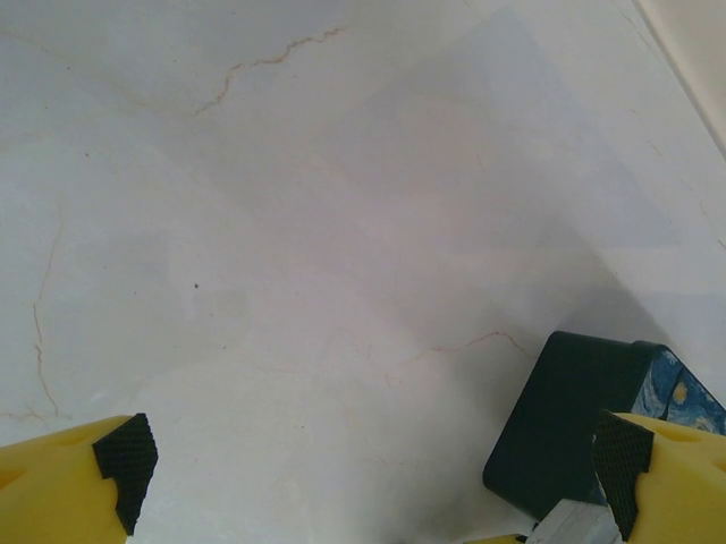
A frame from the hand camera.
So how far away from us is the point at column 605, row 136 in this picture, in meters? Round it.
0.35 m
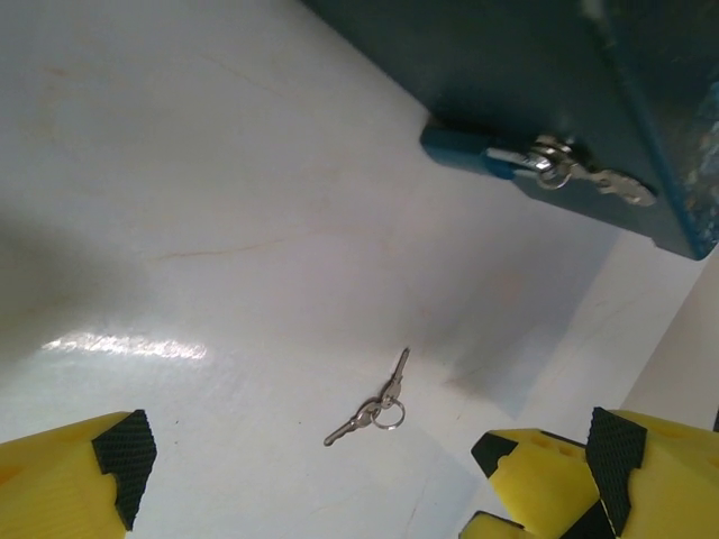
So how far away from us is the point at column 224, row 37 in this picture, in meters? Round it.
0.10 m
